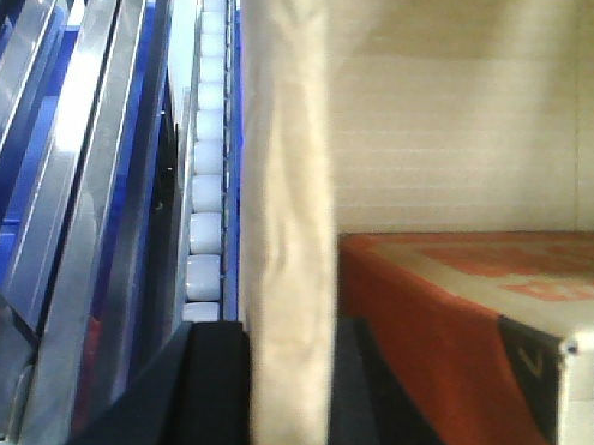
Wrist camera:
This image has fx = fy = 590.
what depth is the point at (406,298) at
(in centimetres)
19.8 cm

what depth is the point at (227,421) at
(in centimetres)
8.4 cm

what depth is the point at (509,202) at
(in centimetres)
28.4 cm

what depth is the point at (268,262) at
(in centimetres)
8.0 cm

what depth is the point at (264,260) at
(in centimetres)
8.0 cm

